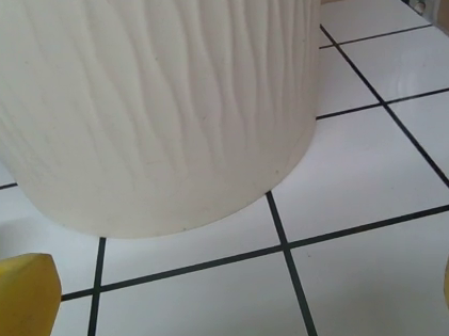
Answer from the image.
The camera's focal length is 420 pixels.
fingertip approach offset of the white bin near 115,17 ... 8 cm
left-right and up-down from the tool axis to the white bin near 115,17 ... Left by 5 cm, then up by 4 cm
